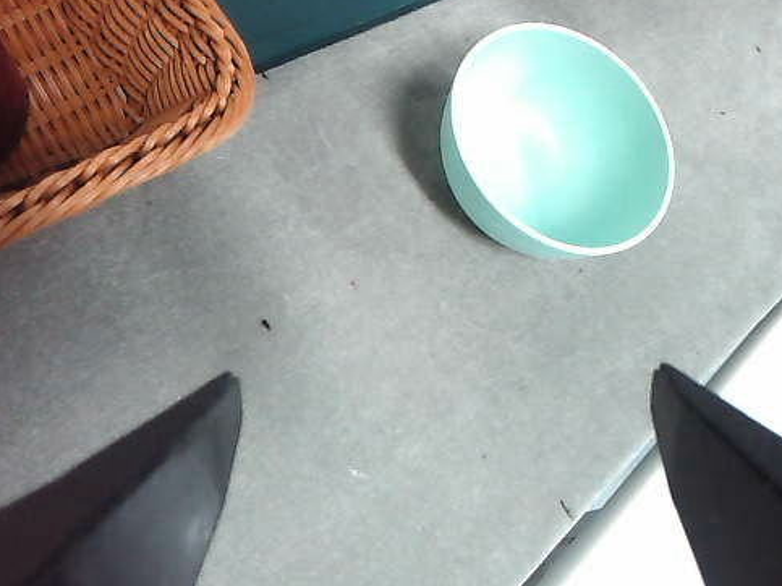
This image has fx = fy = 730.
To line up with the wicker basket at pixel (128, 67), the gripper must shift left.
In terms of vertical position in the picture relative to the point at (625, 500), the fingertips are further up.
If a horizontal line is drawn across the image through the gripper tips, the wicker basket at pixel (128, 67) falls above it.
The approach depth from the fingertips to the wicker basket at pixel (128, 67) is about 20.8 centimeters.
